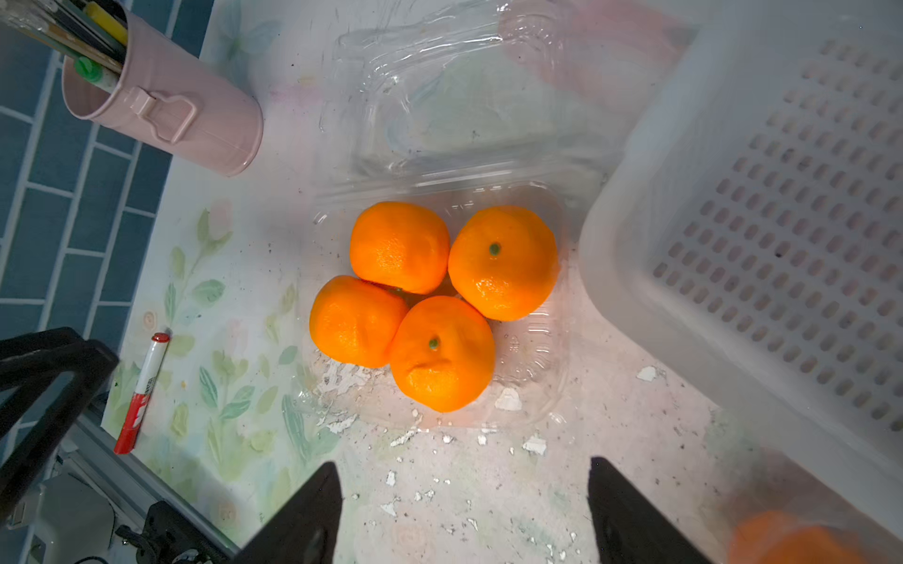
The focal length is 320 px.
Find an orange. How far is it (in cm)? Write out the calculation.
Pixel: (443, 345)
Endpoints: (398, 330), (491, 377)
Apparent size = √((491 - 398)² + (377 - 330)²) = 104 px
Actual size ≈ 7.1 cm
Distance from the camera = focal length × actual size / apparent size = 320 × 7.1 / 104 = 21.8 cm
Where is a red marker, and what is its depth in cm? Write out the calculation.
Pixel: (123, 447)
Endpoints: (121, 454), (163, 333)
Apparent size = √((163 - 121)² + (454 - 333)²) = 128 px
Actual size ≈ 14.7 cm
Distance from the camera = focal length × actual size / apparent size = 320 × 14.7 / 128 = 36.8 cm
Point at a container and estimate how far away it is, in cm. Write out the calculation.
Pixel: (174, 106)
Endpoints: (137, 139), (195, 57)
Apparent size = √((195 - 137)² + (139 - 57)²) = 100 px
Actual size ≈ 8.8 cm
Distance from the camera = focal length × actual size / apparent size = 320 × 8.8 / 100 = 28.2 cm
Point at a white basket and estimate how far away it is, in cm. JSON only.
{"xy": [741, 241], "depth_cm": 21.4}
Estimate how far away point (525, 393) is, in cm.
25.1
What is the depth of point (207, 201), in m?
0.388
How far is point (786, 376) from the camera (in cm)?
20.1
